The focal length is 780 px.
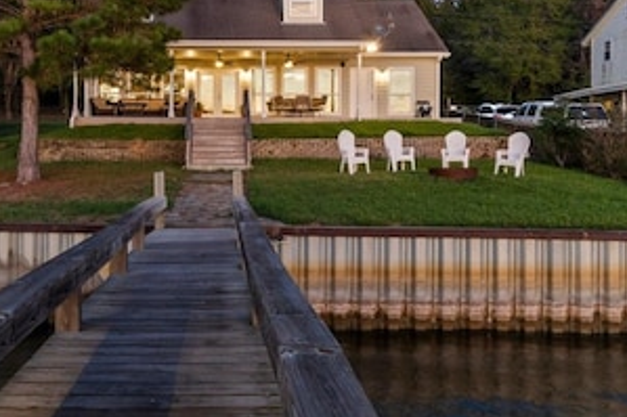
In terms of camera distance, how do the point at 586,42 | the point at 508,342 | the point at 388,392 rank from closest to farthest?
1. the point at 388,392
2. the point at 508,342
3. the point at 586,42

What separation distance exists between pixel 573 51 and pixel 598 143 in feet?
122

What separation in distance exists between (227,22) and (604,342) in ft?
66.8

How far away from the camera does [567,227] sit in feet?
46.6

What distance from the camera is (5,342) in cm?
369

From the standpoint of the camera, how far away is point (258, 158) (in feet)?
79.8

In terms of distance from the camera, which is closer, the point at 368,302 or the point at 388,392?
the point at 388,392

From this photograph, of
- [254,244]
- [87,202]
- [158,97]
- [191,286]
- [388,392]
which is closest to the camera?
[254,244]

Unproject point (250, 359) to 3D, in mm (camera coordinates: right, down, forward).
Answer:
(-463, 1083, 5674)

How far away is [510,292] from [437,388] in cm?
283

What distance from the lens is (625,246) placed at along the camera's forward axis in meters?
12.7

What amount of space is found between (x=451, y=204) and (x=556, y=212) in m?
1.94

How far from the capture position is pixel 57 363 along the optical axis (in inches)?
214

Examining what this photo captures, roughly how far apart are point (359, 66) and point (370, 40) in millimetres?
1013

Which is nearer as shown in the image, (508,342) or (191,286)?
(191,286)

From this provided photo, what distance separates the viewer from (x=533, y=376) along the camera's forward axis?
1104 cm

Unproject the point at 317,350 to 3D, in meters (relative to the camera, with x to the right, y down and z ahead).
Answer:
(0.01, 0.54, 3.05)

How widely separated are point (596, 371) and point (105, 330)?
7527 millimetres

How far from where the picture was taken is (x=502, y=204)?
641 inches

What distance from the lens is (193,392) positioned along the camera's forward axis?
4.93 metres

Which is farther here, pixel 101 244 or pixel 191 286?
pixel 191 286

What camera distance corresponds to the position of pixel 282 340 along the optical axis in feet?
10.6

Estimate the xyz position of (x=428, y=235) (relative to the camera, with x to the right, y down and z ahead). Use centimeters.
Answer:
(178, 41, 1256)
